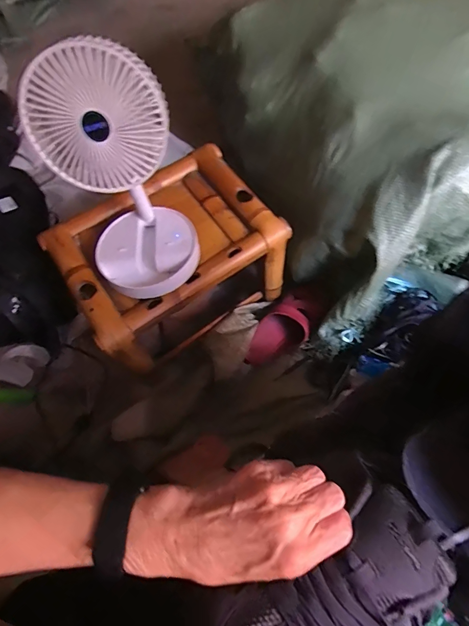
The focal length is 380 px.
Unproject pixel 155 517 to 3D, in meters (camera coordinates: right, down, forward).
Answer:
(-0.055, 0.141, 0.264)

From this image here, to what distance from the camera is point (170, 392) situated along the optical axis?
0.73 m

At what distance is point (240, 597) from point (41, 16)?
2185 mm

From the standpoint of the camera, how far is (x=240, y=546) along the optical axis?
0.815ft

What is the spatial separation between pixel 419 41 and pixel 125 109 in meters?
0.55

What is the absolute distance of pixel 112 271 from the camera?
62.4cm

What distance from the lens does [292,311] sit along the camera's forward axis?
2.575ft

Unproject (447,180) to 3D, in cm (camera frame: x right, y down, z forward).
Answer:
(30.7, -19.0, 55.2)

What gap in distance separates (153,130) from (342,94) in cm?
36.3

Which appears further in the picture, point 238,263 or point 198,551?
point 238,263

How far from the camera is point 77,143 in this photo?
47.7 cm

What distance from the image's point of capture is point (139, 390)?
2.459 feet

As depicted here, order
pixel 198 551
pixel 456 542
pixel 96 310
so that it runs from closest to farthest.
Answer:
pixel 198 551
pixel 456 542
pixel 96 310

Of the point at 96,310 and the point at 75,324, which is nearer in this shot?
the point at 96,310

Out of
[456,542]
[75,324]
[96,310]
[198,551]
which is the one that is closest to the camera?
[198,551]

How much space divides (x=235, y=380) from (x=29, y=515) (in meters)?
0.55

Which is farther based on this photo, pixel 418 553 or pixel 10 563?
pixel 418 553

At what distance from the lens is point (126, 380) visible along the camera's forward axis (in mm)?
768

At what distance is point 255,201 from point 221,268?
142 millimetres

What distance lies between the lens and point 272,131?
77.8cm

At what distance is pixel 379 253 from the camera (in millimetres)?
587

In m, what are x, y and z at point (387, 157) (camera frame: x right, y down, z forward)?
(0.244, -0.248, 0.612)

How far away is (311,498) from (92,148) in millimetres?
458
